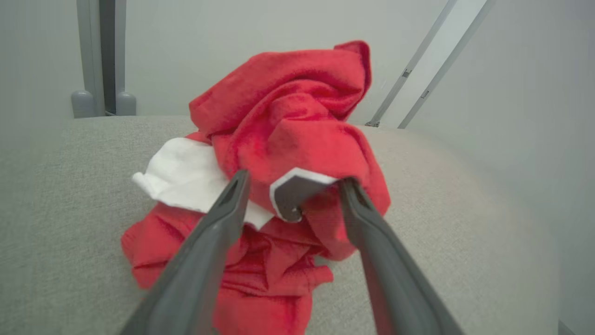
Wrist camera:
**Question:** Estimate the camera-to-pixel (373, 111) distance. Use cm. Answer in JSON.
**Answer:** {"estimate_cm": 114.7}

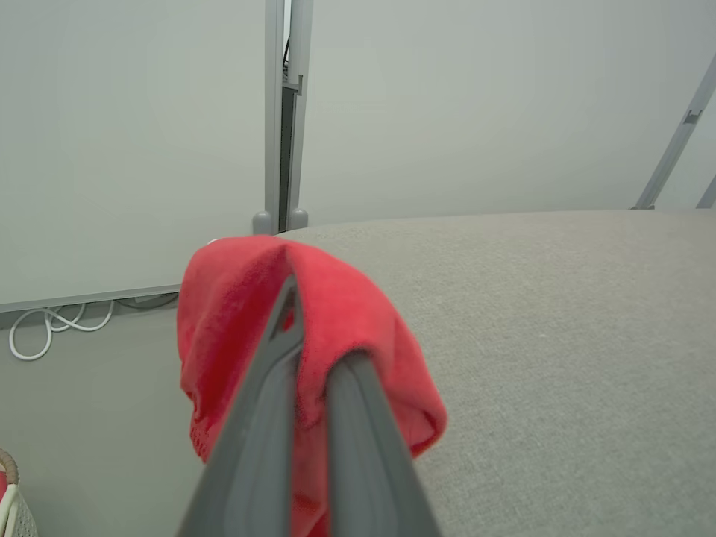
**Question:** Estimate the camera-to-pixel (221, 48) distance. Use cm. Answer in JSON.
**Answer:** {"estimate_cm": 56.0}

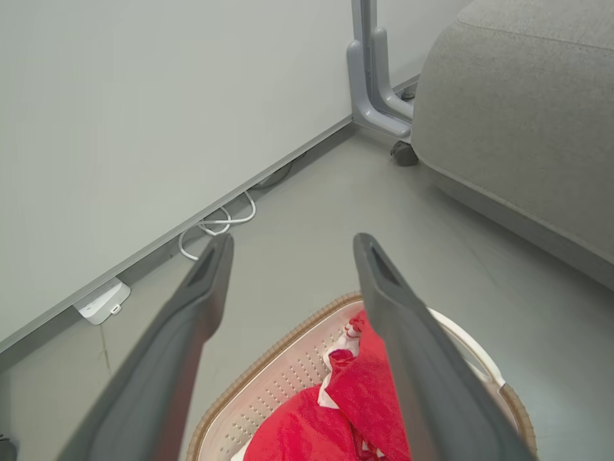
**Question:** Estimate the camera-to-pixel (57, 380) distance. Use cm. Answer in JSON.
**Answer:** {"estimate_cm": 55.9}

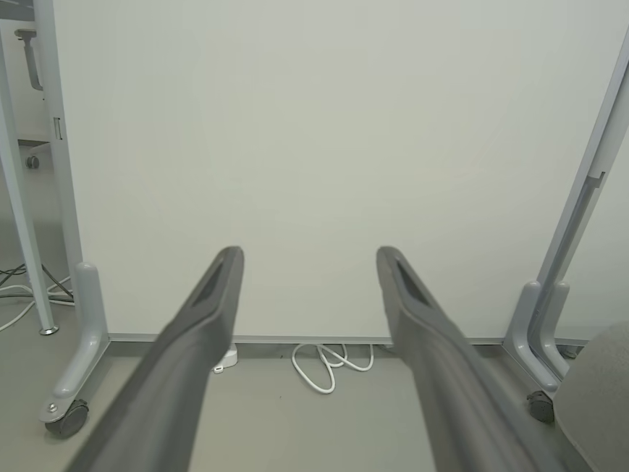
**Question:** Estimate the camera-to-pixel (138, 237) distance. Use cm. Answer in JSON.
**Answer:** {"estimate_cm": 67.6}

